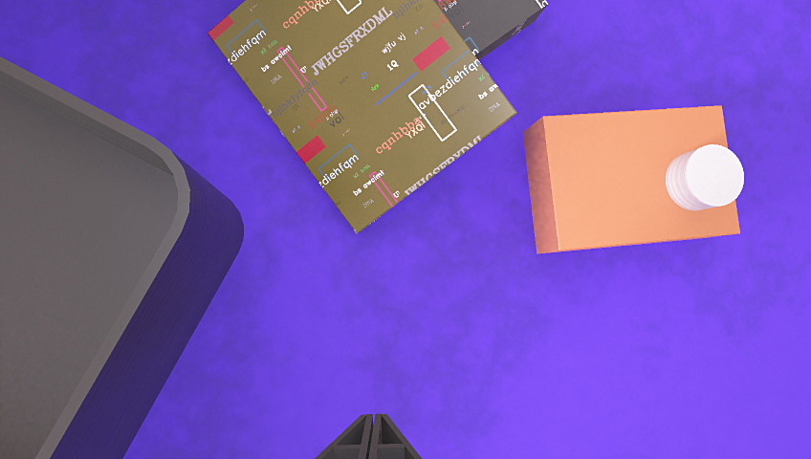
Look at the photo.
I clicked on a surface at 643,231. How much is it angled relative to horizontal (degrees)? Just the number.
0
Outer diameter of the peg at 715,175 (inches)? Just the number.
0.9
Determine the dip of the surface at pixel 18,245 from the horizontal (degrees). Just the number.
0
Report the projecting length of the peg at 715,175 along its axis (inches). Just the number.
0.5
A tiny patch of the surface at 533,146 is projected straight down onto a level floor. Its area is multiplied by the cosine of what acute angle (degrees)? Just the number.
90
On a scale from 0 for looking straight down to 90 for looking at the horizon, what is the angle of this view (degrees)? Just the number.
9
